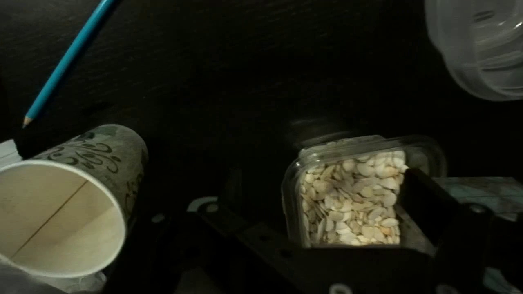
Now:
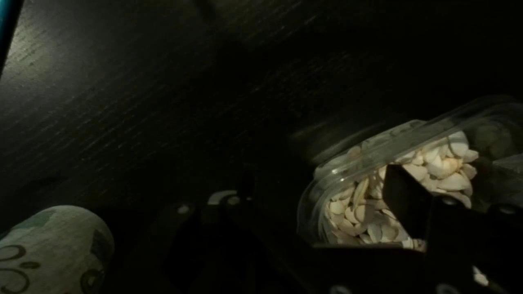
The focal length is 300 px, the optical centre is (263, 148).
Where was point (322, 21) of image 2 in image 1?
[337, 51]
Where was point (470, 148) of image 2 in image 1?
[405, 163]
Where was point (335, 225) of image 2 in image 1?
[304, 190]
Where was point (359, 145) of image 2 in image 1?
[336, 142]
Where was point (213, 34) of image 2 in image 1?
[261, 38]
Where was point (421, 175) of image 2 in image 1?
[370, 172]
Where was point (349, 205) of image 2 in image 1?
[317, 179]
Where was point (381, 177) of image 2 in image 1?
[343, 167]
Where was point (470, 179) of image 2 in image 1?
[400, 184]
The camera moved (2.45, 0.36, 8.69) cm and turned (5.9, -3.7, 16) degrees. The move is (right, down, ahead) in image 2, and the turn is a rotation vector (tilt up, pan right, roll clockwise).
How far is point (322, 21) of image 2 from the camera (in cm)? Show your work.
Match in image 1: (337, 51)
Lens distortion: small
With the camera's turn undone = (337, 51) rotated by (-5.9, 3.7, -16) degrees = (330, 64)
Disparity in y = 64 − 21 = 43 px
Pixels from centre = 64 − 148 = -84 px
Depth = (focal length × move down − pixels from centre × move ahead) / disparity = (300 × 0.36 − (-84) × 8.69) / 43 = (108 − (-729.96)) / 43 = 837.96 / 43 = 19.5 cm
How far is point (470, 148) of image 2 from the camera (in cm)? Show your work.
Match in image 1: (405, 163)
Lens distortion: small
With the camera's turn undone = (405, 163) rotated by (-5.9, 3.7, -16) degrees = (433, 151)
Disparity in x = 433 − 470 = -37 px
Pixels from centre = 433 − 263 = 170 px
Depth = (focal length × move right − pixels from centre × move ahead) / disparity = (300 × 2.45 − 170 × 8.69) / (-37) = (735 − 1477.3) / (-37) = -742.3 / (-37) = 20.1 cm
